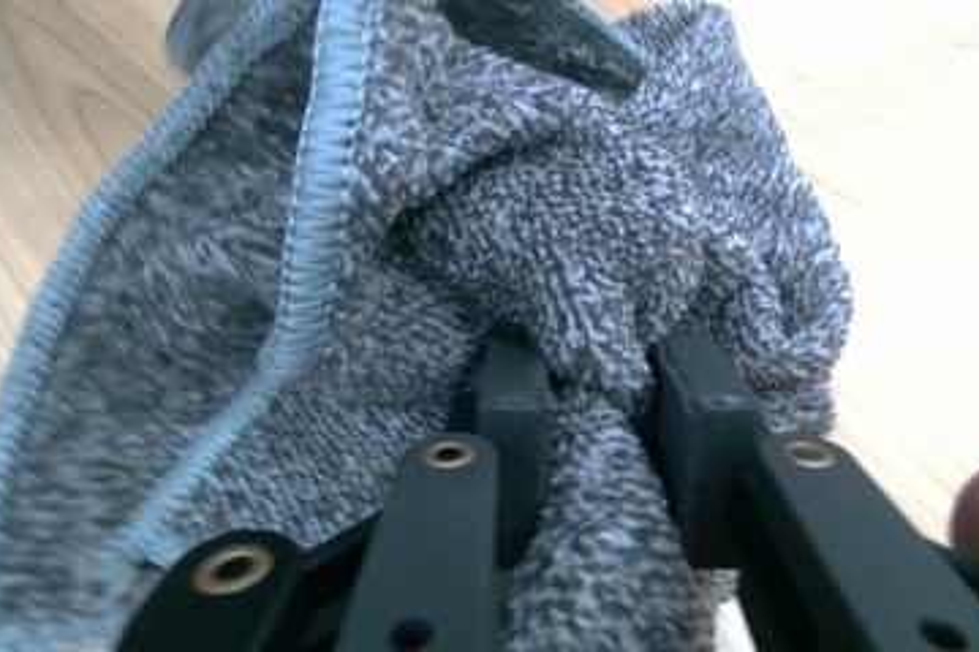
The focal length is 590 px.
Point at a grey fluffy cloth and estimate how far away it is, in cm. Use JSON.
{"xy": [384, 194], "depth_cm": 8.1}
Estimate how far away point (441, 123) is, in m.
0.087
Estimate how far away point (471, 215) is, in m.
0.086
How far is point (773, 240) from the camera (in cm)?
9.8
